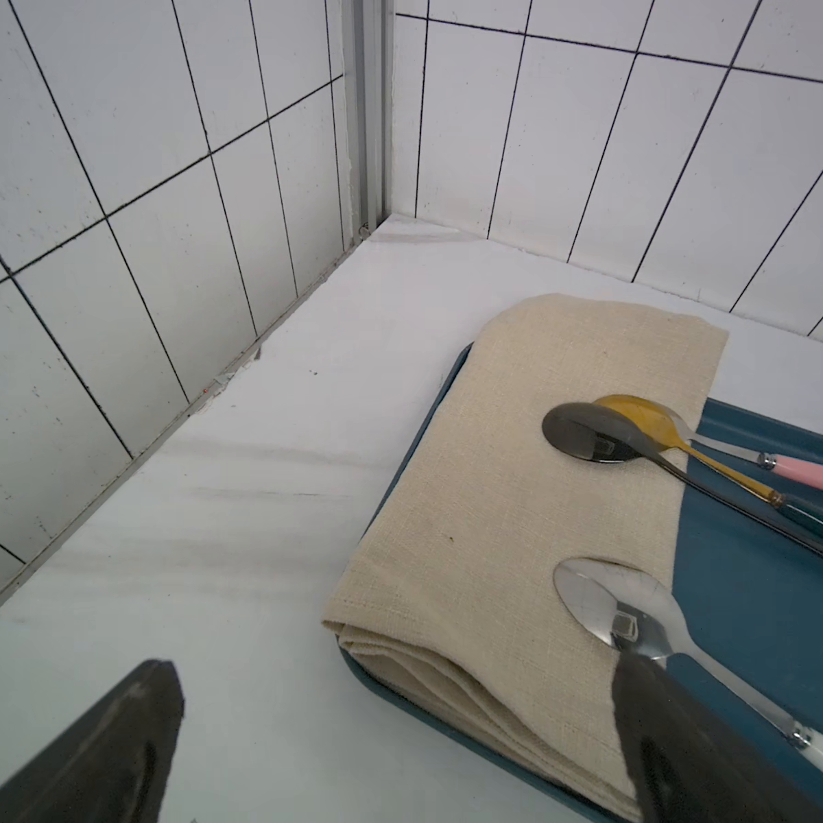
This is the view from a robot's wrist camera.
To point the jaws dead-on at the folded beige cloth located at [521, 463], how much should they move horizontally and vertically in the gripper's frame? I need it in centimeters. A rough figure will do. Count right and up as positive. [8, -5]
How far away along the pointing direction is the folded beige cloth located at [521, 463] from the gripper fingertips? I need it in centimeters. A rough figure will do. 15
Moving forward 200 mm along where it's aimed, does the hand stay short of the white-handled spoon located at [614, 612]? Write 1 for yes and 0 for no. 0
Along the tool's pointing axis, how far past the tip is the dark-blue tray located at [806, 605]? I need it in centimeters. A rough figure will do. 9
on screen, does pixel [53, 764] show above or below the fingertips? below
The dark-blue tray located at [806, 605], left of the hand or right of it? right
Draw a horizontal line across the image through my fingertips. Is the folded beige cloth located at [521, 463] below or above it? above
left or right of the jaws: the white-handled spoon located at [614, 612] right
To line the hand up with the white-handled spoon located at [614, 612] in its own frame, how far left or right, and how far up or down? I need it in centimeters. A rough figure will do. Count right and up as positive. [10, -8]
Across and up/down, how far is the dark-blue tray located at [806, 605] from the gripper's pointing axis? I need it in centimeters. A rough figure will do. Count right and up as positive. [20, -9]
